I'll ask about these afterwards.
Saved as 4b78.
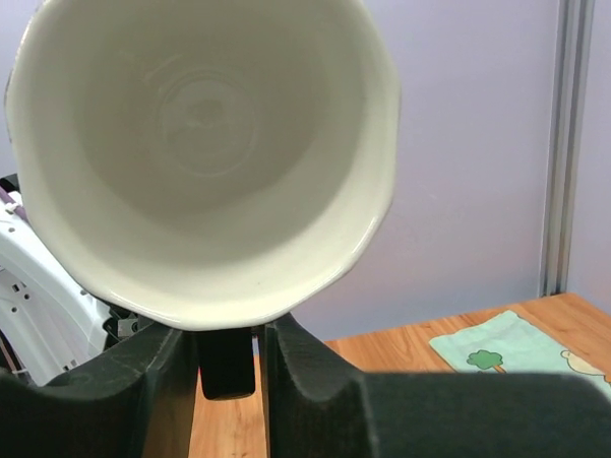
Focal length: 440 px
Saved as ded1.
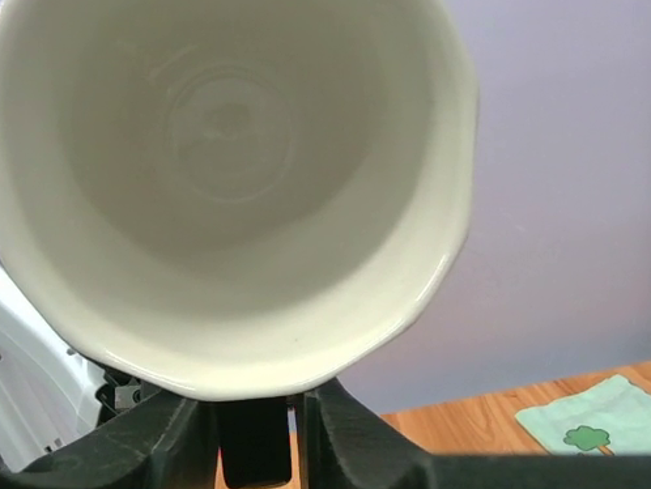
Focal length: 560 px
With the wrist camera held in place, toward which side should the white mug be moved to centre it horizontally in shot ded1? Right.
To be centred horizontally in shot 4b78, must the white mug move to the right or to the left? Right.
